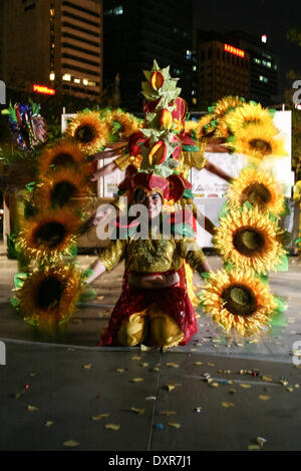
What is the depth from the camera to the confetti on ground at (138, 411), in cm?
309.5
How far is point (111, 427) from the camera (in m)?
2.877
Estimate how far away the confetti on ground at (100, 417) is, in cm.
302.7
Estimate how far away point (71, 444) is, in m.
2.678
